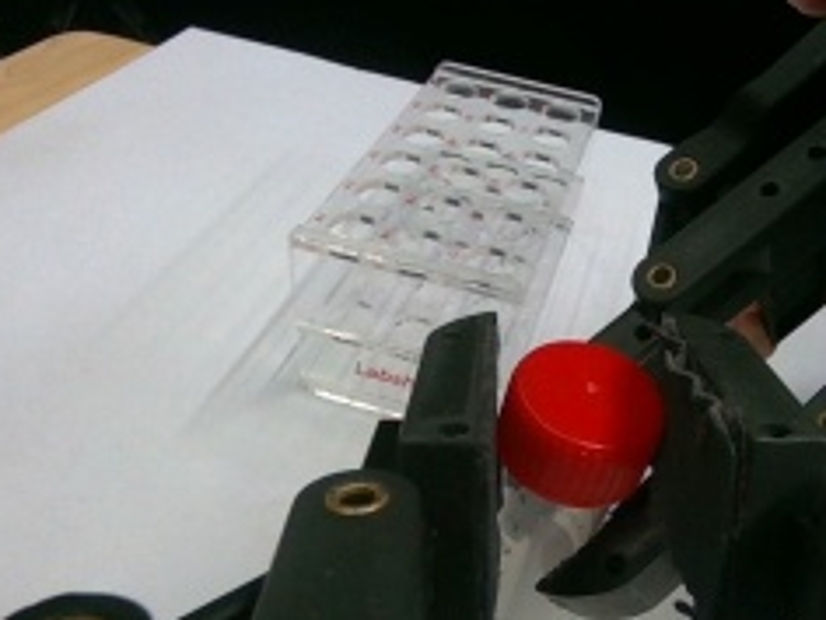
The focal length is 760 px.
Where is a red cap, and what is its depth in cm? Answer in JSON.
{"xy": [582, 404], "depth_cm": 9.7}
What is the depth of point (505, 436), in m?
0.099
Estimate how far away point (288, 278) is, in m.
0.343
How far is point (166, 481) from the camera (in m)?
0.257
